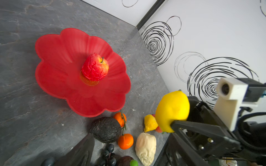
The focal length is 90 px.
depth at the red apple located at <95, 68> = 25.3 cm
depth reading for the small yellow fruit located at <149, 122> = 34.7 cm
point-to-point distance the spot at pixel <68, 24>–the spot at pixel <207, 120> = 48.2 cm
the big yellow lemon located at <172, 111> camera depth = 17.5 cm
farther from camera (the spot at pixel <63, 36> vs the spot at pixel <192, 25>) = The spot at pixel <192, 25>
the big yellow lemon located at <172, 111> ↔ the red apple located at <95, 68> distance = 21.2 cm
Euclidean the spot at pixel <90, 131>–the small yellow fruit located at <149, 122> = 21.2 cm
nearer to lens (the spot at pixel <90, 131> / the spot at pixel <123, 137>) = The spot at pixel <90, 131>
